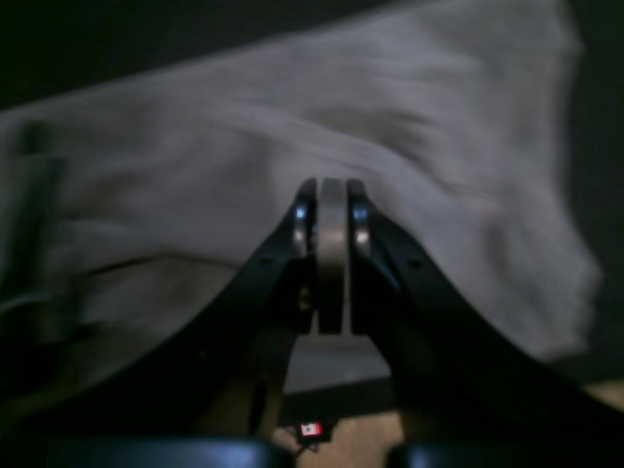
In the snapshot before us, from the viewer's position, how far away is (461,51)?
195 mm

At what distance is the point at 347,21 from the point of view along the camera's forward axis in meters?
0.201

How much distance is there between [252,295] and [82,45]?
22.7 cm

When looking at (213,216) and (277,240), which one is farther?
(213,216)

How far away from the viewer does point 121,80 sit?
0.711ft

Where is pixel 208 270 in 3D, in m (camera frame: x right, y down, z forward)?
(-0.062, 0.022, 0.219)

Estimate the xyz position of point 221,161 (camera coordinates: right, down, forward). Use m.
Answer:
(-0.053, -0.043, 0.214)

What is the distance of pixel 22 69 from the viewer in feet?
0.728

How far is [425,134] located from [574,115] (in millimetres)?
86

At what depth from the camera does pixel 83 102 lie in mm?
220

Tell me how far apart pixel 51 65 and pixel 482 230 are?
0.893 feet

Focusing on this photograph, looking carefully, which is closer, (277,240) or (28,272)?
(277,240)

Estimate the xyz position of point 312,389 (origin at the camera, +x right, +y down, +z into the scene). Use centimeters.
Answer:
(0.1, 9.6, 22.1)

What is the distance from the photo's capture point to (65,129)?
222 mm

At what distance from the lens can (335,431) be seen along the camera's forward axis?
0.221 meters

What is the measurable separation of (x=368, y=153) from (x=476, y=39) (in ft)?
0.286

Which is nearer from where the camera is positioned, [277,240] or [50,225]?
[277,240]

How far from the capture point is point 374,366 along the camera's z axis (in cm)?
21.5

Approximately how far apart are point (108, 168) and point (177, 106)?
0.056 m

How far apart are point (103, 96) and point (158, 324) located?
13.9 cm

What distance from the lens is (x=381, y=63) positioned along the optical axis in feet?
0.657
